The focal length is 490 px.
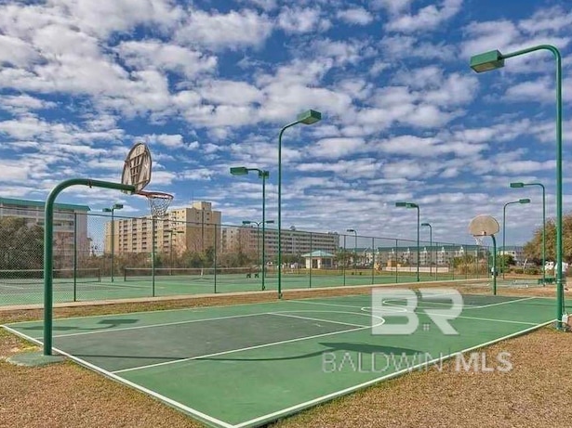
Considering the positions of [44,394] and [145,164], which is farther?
[145,164]

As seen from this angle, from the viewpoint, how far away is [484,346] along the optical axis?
824cm

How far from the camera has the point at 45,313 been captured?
7.51 m

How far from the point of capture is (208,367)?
674 cm

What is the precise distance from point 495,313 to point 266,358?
8.79m

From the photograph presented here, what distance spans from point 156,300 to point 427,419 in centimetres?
1363

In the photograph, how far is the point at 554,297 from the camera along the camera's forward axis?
19.8 meters

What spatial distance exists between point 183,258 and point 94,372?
24.8 meters

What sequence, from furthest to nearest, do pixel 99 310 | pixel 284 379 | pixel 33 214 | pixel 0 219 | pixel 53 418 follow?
1. pixel 33 214
2. pixel 0 219
3. pixel 99 310
4. pixel 284 379
5. pixel 53 418

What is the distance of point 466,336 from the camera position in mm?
9364

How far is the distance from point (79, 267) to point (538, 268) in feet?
152

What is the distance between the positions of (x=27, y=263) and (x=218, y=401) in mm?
23139

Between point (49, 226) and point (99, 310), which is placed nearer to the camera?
point (49, 226)

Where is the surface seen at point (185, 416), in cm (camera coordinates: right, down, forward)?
(-96, 194, 473)

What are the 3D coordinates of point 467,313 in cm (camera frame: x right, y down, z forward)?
(499, 274, 1362)

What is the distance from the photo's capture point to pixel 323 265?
40778mm

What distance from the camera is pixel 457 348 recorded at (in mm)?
8075

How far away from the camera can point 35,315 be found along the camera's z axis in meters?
12.7

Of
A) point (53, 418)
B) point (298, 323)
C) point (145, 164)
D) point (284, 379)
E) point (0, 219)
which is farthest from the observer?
point (0, 219)

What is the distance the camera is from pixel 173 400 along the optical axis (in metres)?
5.18

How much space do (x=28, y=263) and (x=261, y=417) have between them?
23852mm

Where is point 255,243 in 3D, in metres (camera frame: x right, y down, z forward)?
(-2.16, 2.10, 34.81)

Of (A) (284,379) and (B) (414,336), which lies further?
(B) (414,336)
